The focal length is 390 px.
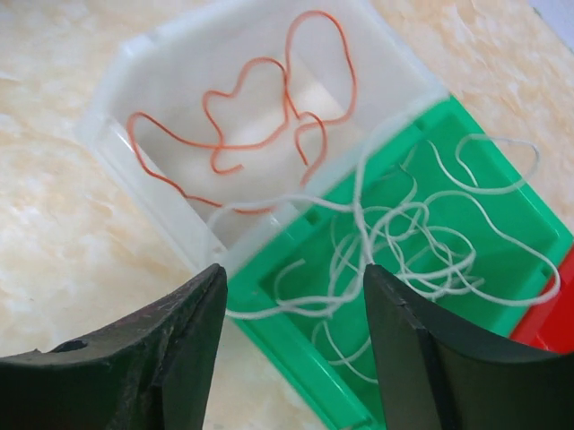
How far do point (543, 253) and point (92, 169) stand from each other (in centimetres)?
28.2

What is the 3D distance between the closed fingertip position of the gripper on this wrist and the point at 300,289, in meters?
0.109

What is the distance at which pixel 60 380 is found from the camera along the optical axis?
47 millimetres

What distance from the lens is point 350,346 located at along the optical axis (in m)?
0.253

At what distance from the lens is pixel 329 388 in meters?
0.206

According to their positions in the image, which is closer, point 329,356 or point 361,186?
point 361,186

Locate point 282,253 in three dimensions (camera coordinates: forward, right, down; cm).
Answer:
(18.9, -0.2, 1.9)

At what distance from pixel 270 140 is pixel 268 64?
52 mm

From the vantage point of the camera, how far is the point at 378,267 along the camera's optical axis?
13.5 cm

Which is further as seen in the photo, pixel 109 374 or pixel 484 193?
pixel 484 193

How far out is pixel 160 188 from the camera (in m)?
0.213

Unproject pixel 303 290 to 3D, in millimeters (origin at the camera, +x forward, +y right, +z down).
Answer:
(254, 11, 50)

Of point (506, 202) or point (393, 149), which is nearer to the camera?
point (393, 149)

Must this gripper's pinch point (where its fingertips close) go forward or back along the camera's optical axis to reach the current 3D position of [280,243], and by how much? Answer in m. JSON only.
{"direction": "forward", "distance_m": 0.039}

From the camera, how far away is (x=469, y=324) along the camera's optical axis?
3.39 inches

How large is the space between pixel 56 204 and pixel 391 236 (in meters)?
0.213

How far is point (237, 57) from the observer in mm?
250

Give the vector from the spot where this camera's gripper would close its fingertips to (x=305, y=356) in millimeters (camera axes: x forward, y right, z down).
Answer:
(57, 6, 54)

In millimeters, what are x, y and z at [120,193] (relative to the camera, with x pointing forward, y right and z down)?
(251, -105, -13)

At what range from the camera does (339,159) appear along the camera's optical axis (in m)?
0.204

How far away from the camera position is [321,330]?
251 millimetres

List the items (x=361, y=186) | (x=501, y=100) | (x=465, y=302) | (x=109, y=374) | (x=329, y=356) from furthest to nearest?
(x=501, y=100) → (x=329, y=356) → (x=465, y=302) → (x=361, y=186) → (x=109, y=374)

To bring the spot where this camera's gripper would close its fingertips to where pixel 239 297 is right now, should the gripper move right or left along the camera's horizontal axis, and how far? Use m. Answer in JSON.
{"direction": "left", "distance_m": 0.029}

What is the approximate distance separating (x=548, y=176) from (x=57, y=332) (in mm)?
398

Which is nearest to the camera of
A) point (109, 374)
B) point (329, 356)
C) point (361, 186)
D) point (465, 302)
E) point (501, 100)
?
point (109, 374)

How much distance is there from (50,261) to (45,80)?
0.393 feet

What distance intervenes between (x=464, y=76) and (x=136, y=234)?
1.008ft
